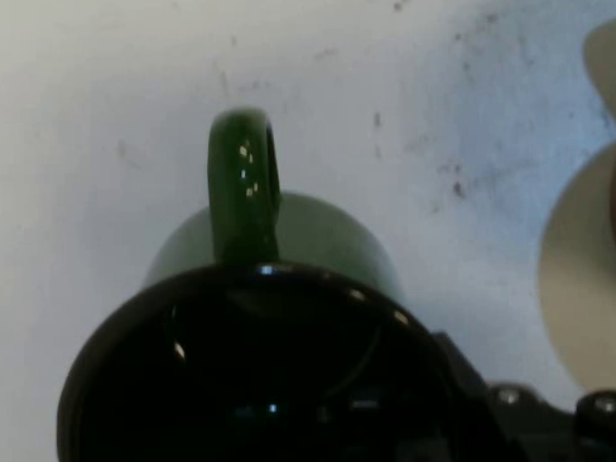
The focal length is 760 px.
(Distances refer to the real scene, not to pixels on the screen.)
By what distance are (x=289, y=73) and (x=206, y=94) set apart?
0.104 feet

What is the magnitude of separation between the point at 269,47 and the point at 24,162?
0.342 ft

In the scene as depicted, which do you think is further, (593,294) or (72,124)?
(72,124)

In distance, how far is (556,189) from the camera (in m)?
0.25

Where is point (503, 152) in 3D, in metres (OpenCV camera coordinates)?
(0.064, -0.026, 0.253)

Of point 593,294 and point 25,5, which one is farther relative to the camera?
point 25,5

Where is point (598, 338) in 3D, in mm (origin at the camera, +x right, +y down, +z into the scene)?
(89, 33, 237)

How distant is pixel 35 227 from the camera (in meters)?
0.29

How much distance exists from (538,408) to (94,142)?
203mm

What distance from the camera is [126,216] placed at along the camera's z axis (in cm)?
28.0

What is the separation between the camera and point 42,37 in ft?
0.98

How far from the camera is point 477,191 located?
25.2 centimetres

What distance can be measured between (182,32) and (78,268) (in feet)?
0.32

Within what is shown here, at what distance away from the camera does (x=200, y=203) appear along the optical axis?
274 millimetres

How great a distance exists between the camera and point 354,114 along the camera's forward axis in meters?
0.27

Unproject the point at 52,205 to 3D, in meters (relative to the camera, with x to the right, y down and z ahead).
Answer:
(-0.097, -0.010, 0.287)

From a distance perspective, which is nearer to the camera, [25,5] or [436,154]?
[436,154]

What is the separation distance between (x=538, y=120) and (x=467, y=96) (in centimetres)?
2.4

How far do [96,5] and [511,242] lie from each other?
18.0cm

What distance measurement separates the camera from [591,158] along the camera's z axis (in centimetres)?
24.6

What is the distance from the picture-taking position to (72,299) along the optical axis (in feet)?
0.92
